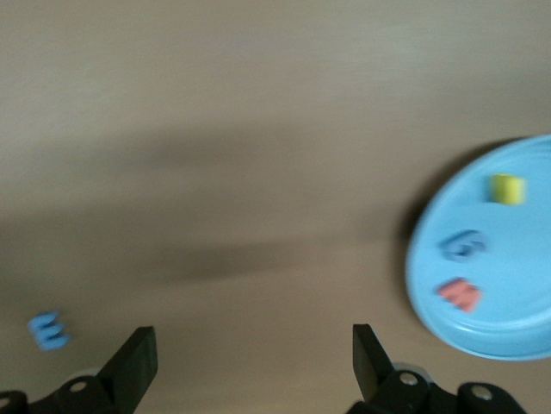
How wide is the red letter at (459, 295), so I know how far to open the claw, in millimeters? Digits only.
24
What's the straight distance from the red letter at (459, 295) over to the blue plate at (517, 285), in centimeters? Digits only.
5.3
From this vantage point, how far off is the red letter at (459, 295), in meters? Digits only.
0.294
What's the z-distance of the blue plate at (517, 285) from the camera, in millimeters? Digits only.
294
